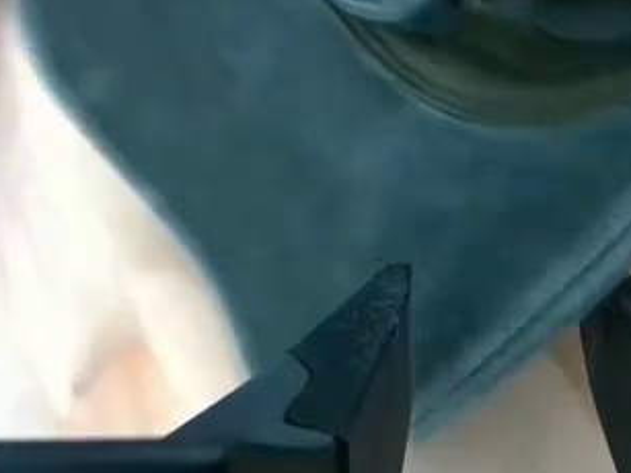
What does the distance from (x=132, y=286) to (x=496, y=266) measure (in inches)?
4.72

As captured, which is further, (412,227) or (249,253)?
(249,253)

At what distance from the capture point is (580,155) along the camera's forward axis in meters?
0.116

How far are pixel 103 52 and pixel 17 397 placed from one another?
12.1cm

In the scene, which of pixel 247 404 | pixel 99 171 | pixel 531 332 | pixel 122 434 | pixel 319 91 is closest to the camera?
pixel 247 404

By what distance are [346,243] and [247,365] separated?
43mm

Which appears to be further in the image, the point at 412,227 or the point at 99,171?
the point at 99,171

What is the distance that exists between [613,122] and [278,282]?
88 mm

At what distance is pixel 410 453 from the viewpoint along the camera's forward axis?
0.146 metres

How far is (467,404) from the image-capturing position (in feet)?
0.418

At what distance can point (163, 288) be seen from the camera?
0.201m

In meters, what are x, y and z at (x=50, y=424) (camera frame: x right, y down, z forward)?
(-0.077, 0.055, 0.222)

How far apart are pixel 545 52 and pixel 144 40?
0.319 feet

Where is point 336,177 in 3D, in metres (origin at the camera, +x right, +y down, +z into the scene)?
(0.005, -0.014, 0.155)

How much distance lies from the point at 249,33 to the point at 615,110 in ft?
0.290

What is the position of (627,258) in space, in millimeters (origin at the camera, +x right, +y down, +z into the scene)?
(48, 4, 96)

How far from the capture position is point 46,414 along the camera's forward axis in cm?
22.4

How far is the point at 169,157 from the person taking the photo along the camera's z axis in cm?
17.7

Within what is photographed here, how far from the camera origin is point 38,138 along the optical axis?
0.836 feet

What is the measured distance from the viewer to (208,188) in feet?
0.574

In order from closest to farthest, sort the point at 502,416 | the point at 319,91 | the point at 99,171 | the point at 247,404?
the point at 247,404
the point at 502,416
the point at 319,91
the point at 99,171

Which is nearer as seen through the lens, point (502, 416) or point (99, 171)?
point (502, 416)

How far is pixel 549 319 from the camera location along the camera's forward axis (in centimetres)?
10.9
